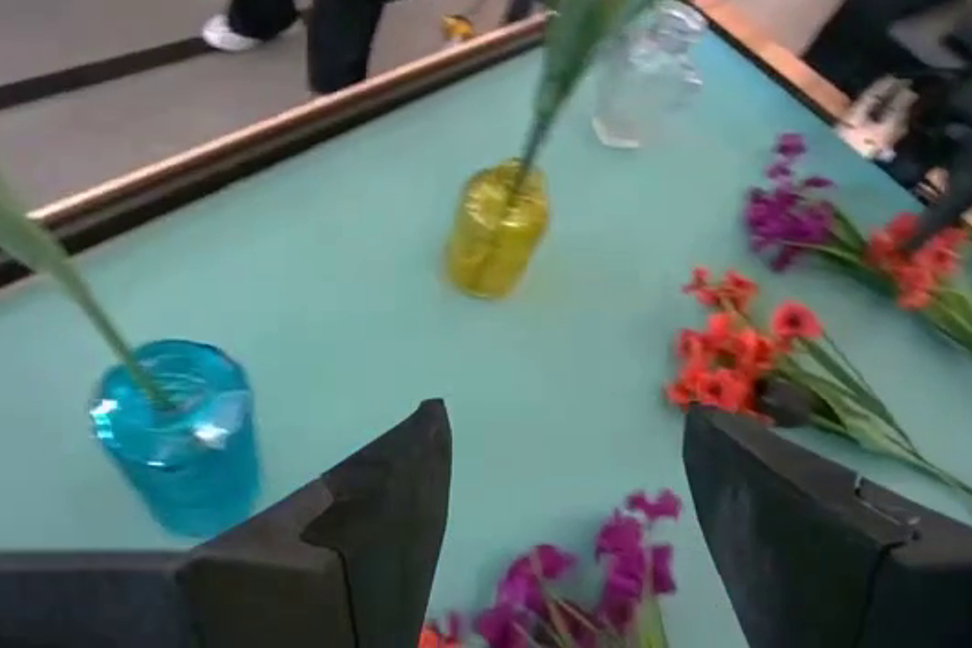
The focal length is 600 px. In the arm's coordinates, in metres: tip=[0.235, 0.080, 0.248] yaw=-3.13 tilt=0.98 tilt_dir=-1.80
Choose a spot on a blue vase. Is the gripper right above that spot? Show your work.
Blue vase: at (174, 429)
Where the gripper would land: (379, 617)
Gap right in the picture: about -0.096 m
Gap up in the picture: about 0.044 m
Picture right, in the arm's axes = (cos(yaw), sin(yaw)) = (cos(-3.13), sin(-3.13)) = (-1.000, -0.012)
Picture up, in the arm's axes = (-sin(yaw), cos(yaw)) = (0.012, -1.000)
Move = gap right * picture right + gap up * picture up = -0.096 * (-1.000, -0.012) + 0.044 * (0.012, -1.000) = (0.097, -0.043) m
New position = tip + move = (0.235, 0.080) + (0.097, -0.043) = (0.332, 0.037) m
Length of the move = sqrt(0.097^2 + (-0.043)^2) = 0.106 m
Lined up (within 0.02 m)? 0.106 >= 0.02, so no
